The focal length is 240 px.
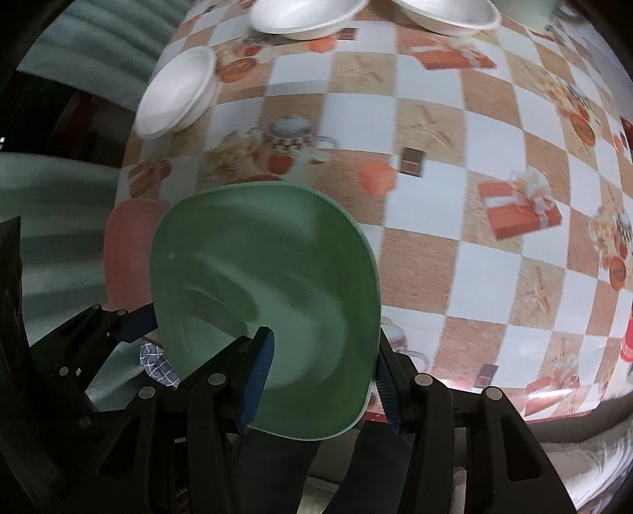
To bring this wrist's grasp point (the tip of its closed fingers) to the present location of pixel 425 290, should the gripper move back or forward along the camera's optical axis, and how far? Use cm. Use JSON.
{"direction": "forward", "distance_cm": 10.0}

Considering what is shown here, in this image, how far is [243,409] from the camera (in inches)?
2.66

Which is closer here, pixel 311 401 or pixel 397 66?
pixel 311 401

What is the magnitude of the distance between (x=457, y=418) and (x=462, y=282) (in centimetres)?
18.9

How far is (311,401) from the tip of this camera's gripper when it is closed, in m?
0.047

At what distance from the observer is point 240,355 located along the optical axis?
9.2cm

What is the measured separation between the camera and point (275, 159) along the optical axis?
0.842 ft

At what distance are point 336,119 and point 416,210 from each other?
0.439 feet

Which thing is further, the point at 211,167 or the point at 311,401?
the point at 211,167

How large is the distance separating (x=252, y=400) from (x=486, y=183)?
0.271 metres

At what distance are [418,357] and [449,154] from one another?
0.218 m

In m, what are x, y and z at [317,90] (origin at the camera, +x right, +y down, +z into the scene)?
(0.000, -0.212, 0.237)

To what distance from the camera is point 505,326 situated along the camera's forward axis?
204mm

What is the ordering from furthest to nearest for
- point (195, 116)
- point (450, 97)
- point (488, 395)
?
1. point (195, 116)
2. point (450, 97)
3. point (488, 395)

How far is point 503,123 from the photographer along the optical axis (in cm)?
18.2

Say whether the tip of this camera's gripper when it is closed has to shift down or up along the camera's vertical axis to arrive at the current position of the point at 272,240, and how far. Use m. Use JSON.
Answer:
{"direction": "up", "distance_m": 0.052}

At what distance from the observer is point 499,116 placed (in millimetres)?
182

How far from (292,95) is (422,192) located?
193 mm

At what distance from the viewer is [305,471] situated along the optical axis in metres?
0.334

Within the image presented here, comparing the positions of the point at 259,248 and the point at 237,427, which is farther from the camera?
the point at 259,248

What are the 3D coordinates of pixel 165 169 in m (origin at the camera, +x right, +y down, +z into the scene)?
(-0.235, -0.151, 0.299)

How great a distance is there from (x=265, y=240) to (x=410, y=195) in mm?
161

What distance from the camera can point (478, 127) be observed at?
7.64 inches

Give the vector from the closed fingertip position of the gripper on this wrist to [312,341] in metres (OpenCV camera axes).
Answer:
(-0.005, 0.008, 0.016)

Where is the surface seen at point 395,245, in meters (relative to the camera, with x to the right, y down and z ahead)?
(0.076, -0.022, 0.233)

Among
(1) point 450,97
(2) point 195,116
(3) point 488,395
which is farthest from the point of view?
(2) point 195,116

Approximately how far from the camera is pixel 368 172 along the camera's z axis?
23.3 centimetres
